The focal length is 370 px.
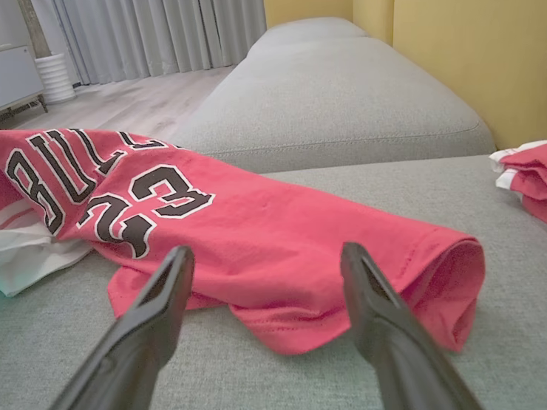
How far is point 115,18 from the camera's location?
335.1 cm

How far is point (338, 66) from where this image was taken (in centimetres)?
88.4

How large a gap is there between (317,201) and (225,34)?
3.517 m

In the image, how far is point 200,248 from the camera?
20.1cm

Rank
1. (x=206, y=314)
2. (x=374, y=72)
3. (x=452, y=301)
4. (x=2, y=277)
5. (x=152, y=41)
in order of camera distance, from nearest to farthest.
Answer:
1. (x=452, y=301)
2. (x=206, y=314)
3. (x=2, y=277)
4. (x=374, y=72)
5. (x=152, y=41)

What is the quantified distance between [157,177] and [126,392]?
0.233m

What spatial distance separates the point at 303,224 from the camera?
8.55 inches

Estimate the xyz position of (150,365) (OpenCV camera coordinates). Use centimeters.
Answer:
(-2.6, 3.4, 7.4)

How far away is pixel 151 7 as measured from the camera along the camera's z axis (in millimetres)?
3289

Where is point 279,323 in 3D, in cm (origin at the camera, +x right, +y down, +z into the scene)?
(0.3, 5.7, 17.2)

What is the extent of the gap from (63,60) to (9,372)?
3366 mm

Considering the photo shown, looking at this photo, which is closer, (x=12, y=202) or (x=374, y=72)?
(x=12, y=202)

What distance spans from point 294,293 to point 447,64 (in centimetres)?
81.6

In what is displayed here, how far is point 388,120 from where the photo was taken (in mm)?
571

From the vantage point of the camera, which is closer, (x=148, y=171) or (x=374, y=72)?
(x=148, y=171)

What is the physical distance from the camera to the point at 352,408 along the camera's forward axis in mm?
150

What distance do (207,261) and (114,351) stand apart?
0.426 ft

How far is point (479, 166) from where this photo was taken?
0.354 metres

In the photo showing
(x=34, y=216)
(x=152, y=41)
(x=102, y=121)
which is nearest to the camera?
(x=34, y=216)

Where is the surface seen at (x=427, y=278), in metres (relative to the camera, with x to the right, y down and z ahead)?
(0.069, 0.033, 0.164)

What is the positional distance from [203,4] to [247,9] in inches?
15.41

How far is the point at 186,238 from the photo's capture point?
0.675 ft
